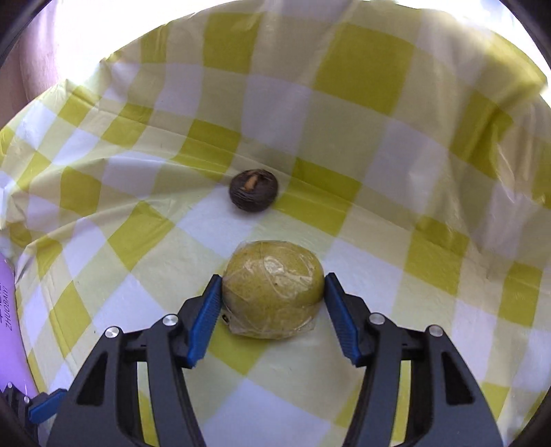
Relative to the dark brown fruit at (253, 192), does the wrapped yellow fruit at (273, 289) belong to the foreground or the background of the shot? The foreground.
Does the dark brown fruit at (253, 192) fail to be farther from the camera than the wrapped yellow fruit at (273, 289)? No.
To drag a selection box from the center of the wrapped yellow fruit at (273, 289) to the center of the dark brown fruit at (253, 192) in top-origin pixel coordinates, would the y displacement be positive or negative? Negative.
